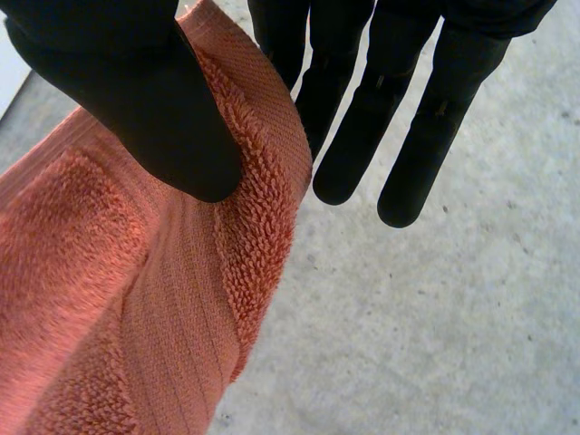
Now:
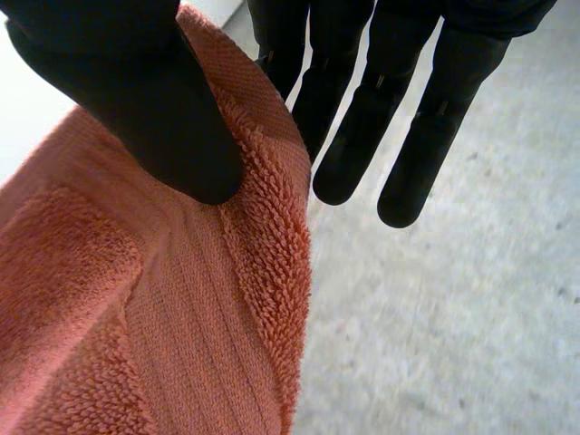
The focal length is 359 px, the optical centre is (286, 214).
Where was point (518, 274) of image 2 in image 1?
[527, 96]
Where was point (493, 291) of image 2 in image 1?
[497, 111]
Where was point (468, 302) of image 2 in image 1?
[470, 121]
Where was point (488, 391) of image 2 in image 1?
[471, 199]
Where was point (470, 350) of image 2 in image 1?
[463, 164]
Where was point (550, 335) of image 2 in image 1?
[542, 154]
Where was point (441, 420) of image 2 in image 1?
[424, 221]
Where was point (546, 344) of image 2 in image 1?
[536, 162]
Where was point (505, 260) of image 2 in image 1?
[517, 82]
